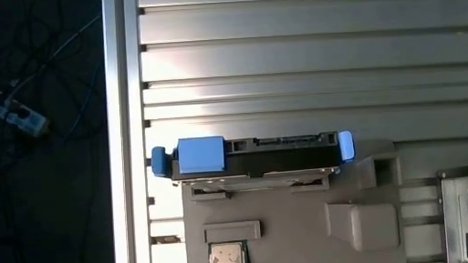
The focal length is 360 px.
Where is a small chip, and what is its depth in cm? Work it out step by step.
Position in the image: (226, 255)
Edges: (209, 261), (244, 259)
Span in the image = √((244 - 209)² + (261 - 259)²) = 35 px
Real span ≈ 3.4 cm
Distance from the camera = focal length × real span / span in the image = 360 × 3.4 / 35 = 35.0 cm
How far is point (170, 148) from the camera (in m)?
0.37
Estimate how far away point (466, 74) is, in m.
0.38
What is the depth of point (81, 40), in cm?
118.1
